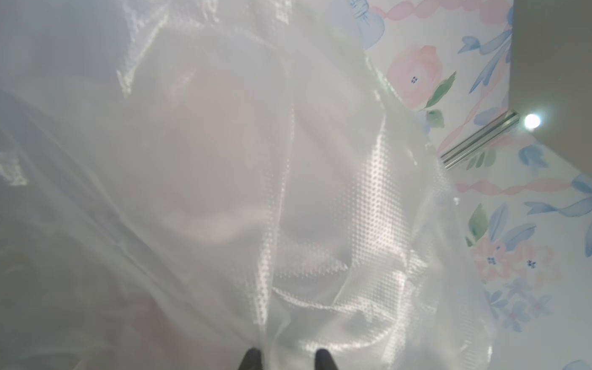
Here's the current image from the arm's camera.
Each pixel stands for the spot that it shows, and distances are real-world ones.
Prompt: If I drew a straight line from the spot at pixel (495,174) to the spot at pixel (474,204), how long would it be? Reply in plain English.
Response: Straight-line distance, the spot at pixel (495,174) to the spot at pixel (474,204): 9.9 centimeters.

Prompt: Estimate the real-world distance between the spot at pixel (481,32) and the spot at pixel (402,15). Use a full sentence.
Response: The straight-line distance between the spot at pixel (481,32) and the spot at pixel (402,15) is 21.5 centimeters.

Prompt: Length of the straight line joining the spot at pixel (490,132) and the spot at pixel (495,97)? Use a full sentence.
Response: The 3D distance between the spot at pixel (490,132) and the spot at pixel (495,97) comes to 10.2 centimeters.

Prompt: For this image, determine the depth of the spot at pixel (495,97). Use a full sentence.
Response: The distance between the lens and the spot at pixel (495,97) is 77.9 centimeters.

